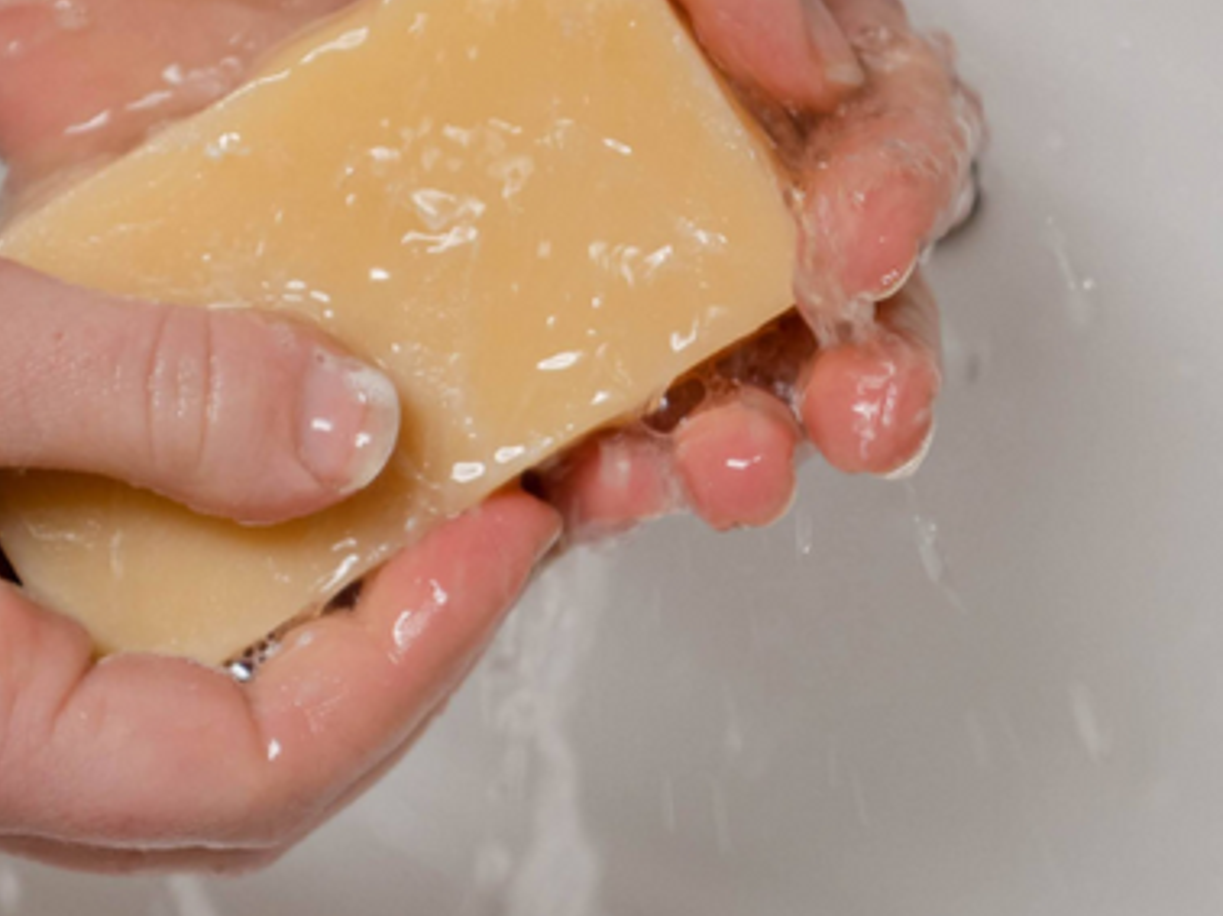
The z-distance from the camera to the yellow soap is 0.341 m.
The yellow soap measures 0.052 m across.
Along its longest axis, the yellow soap measures 0.093 m.
